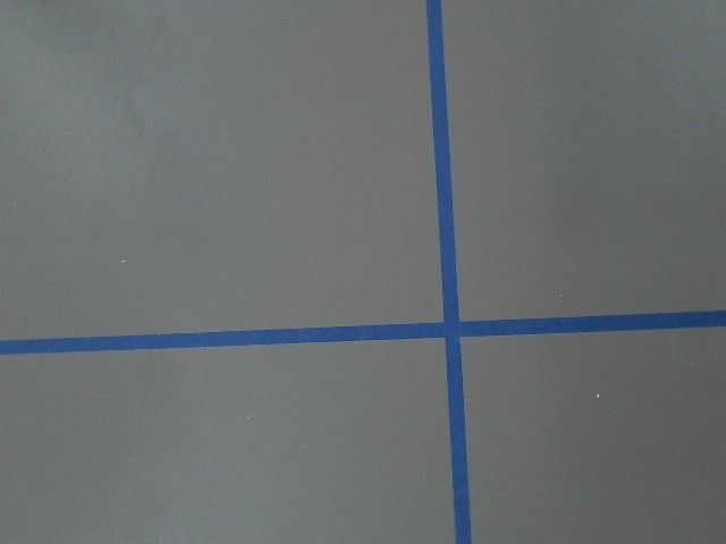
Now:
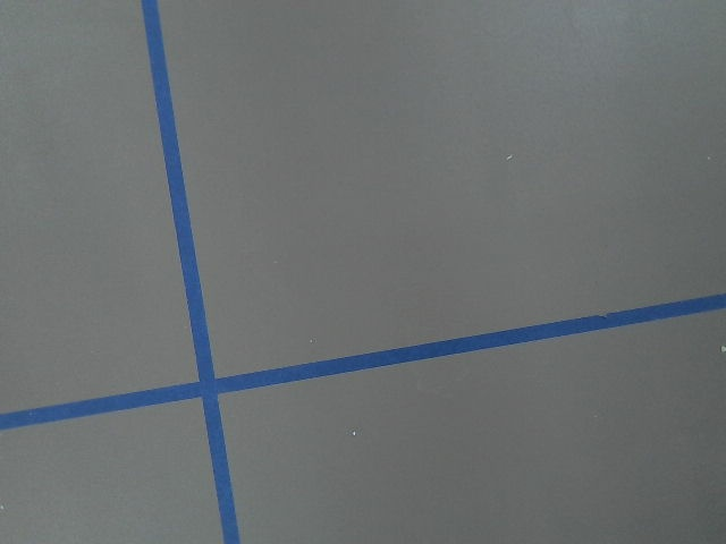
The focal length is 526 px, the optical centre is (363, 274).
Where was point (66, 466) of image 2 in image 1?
[310, 387]
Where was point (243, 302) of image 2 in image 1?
[495, 248]
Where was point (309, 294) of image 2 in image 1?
[563, 247]
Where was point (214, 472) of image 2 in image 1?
[450, 413]
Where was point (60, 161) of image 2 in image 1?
[336, 100]
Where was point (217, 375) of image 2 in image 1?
[461, 319]
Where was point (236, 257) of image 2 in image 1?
[493, 204]
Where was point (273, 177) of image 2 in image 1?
[539, 127]
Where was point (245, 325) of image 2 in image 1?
[495, 272]
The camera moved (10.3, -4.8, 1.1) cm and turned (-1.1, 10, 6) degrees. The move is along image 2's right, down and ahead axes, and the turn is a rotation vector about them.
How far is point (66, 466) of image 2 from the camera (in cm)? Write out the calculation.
Match in image 1: (310, 387)
Lens distortion: small
With the camera's turn undone = (310, 387) rotated by (1.1, -10, -6) degrees = (227, 390)
Parallax in x = 227 - 66 = 161 px
Pixels from centre = 227 - 363 = -136 px
Depth = (focal length * move right - pixels from centre * move ahead) / parallax = (526 * 10.3 - (-136) * 1.1) / 161 = (5417.8 - (-149.6)) / 161 = 5567.4 / 161 = 34.6 cm
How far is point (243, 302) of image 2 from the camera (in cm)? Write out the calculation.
Match in image 1: (495, 248)
Lens distortion: small
With the camera's turn undone = (495, 248) rotated by (1.1, -10, -6) degrees = (397, 230)
Parallax in x = 397 - 243 = 154 px
Pixels from centre = 397 - 363 = 34 px
Depth = (focal length * move right - pixels from centre * move ahead) / parallax = (526 * 10.3 - 34 * 1.1) / 154 = (5417.8 - 37.4) / 154 = 5380.4 / 154 = 34.9 cm
